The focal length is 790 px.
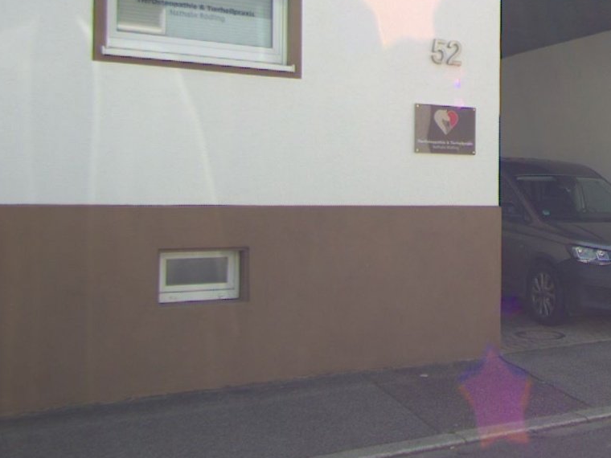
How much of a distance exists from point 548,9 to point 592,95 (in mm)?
1608

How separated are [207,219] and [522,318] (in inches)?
149

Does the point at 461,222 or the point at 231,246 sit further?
the point at 461,222

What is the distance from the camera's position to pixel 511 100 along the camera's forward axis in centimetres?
1275

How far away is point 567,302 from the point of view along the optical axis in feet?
26.6

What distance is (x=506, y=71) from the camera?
507 inches

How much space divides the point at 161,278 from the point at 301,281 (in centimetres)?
101

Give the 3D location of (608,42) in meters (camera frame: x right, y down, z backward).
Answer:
(4.23, -2.52, -10.49)

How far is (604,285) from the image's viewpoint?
761 centimetres

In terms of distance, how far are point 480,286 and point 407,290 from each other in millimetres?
683

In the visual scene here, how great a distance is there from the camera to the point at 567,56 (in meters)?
11.3

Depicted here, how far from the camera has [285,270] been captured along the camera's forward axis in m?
6.26

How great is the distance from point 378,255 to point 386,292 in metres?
0.30

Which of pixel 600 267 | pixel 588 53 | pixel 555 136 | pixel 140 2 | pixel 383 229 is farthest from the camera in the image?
pixel 555 136

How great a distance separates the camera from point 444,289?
6.75 m

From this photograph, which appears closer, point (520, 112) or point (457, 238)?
point (457, 238)

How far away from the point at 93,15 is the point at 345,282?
259cm

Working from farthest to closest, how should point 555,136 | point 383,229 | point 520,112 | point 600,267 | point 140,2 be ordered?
point 520,112 → point 555,136 → point 600,267 → point 383,229 → point 140,2

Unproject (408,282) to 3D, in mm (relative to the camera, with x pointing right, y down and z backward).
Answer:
(851, 432, -6589)

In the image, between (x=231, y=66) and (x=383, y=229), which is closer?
(x=231, y=66)

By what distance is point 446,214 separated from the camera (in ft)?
22.0

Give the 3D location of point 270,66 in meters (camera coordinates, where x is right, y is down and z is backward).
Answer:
(-0.25, -1.19, -6.17)

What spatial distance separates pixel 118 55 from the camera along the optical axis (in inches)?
229
